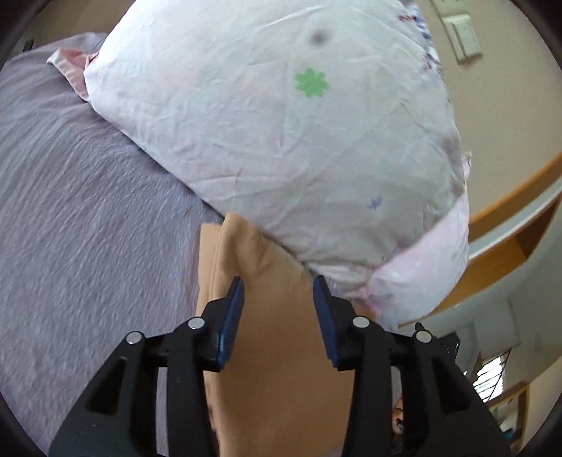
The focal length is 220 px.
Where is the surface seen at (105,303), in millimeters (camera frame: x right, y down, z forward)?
(-109, 45, 97)

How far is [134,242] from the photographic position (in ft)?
0.427

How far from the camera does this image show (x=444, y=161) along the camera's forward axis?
0.238 metres

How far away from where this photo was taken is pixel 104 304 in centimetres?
9.6

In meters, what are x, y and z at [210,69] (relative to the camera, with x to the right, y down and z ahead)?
(-0.065, -0.149, 0.151)

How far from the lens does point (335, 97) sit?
17.2 cm

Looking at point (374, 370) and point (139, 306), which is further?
point (139, 306)

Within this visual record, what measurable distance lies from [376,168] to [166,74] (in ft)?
0.795

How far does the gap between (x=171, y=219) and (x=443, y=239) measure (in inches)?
21.66

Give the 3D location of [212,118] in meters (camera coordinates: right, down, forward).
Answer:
(-0.063, -0.103, 0.173)

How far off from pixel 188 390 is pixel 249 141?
189 millimetres

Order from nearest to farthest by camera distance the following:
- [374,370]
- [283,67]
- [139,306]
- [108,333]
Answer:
1. [374,370]
2. [108,333]
3. [139,306]
4. [283,67]

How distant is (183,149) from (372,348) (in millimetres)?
208

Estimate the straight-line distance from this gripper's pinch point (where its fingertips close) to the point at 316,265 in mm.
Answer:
191

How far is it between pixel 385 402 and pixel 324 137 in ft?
0.678

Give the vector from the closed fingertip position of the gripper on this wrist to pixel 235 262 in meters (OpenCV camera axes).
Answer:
(-0.043, -0.005, 0.069)

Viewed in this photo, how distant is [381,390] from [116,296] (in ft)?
0.482

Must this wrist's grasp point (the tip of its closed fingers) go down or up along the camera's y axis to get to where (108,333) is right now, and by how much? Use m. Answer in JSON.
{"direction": "down", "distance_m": 0.027}

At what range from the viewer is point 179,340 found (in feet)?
0.215

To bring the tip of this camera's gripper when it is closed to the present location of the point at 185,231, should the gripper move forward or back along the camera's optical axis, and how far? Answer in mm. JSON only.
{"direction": "forward", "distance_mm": 47}

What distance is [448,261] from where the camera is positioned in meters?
0.439

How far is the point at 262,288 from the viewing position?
0.210 metres

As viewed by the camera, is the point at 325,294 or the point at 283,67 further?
the point at 283,67

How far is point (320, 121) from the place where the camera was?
0.186m

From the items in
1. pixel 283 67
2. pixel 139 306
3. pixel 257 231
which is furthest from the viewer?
pixel 257 231

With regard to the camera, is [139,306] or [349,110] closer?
[139,306]

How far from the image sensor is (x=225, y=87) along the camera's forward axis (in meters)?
0.162
